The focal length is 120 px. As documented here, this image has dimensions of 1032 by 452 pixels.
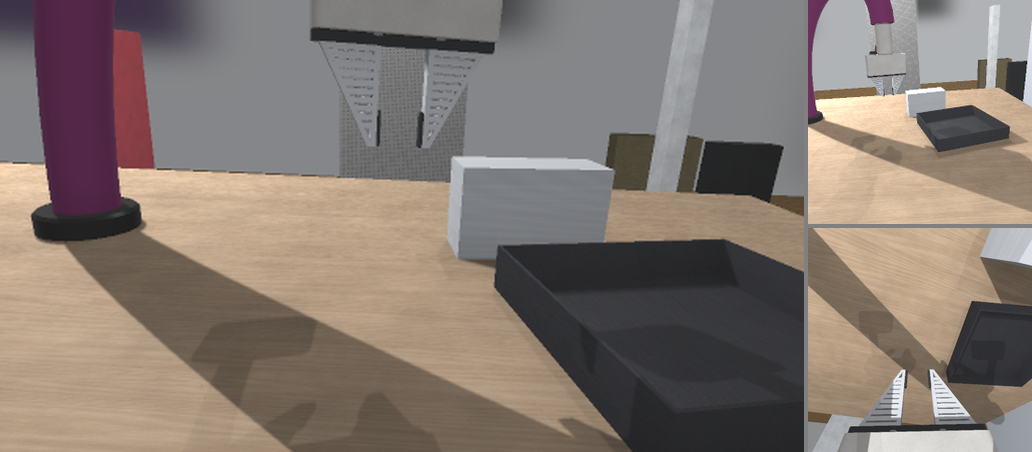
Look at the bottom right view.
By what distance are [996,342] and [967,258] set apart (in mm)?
177

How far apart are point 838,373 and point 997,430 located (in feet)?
2.735

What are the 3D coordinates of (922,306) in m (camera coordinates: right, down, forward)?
(0.003, -0.059, 0.203)

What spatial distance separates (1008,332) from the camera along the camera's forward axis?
0.764ft

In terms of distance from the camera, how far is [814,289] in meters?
0.186

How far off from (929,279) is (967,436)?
18.5 centimetres

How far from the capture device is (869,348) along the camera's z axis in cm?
26.5

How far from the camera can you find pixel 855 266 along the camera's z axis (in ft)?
0.545

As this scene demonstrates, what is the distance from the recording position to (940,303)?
0.199 meters

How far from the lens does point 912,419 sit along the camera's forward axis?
54.6 centimetres

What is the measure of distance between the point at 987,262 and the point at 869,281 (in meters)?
0.174

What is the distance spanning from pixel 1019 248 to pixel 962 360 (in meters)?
0.226

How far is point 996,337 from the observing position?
0.791 feet

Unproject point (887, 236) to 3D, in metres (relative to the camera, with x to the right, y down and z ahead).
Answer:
(-0.041, -0.131, 0.146)

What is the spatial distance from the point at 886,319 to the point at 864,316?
0.137ft

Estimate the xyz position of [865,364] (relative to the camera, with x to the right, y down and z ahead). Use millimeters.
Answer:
(-141, 64, 301)

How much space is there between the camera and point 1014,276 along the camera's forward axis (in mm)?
174

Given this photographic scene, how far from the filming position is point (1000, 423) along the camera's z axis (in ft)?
2.097
